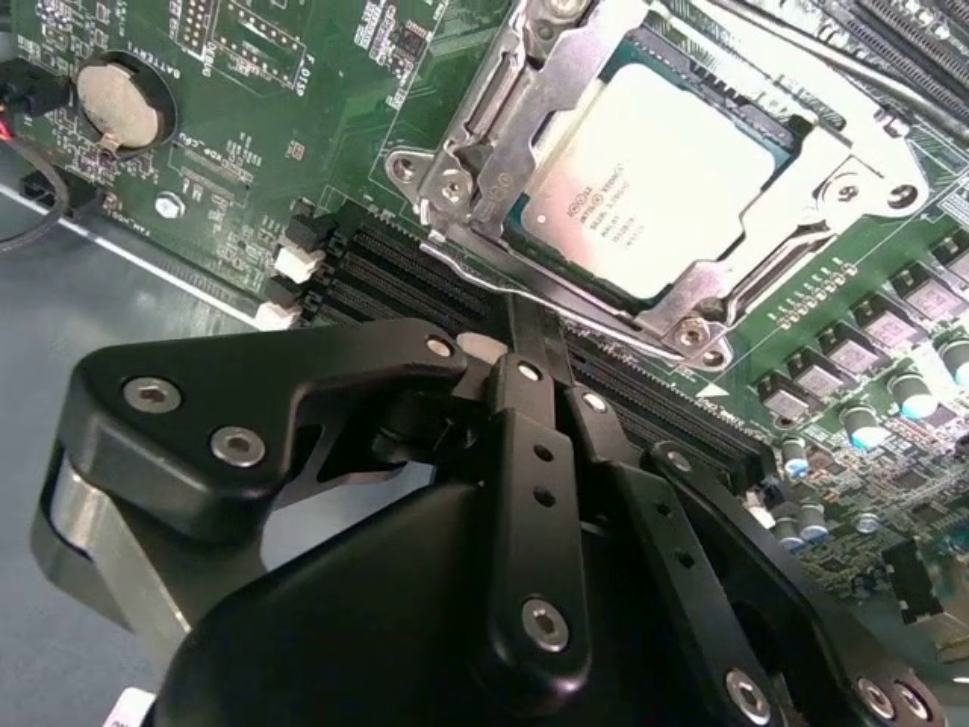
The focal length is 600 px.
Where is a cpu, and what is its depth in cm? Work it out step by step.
Location: (653, 173)
Edges: (589, 270), (709, 105)
Apparent size = √((709 − 589)² + (270 − 105)²) = 204 px
Real size ≈ 4.4 cm
Distance from the camera = focal length × real size ÷ apparent size = 600 × 4.4 ÷ 204 = 12.9 cm
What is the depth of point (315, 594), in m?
0.063
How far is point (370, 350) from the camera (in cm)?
9.9
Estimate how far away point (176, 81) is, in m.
0.143
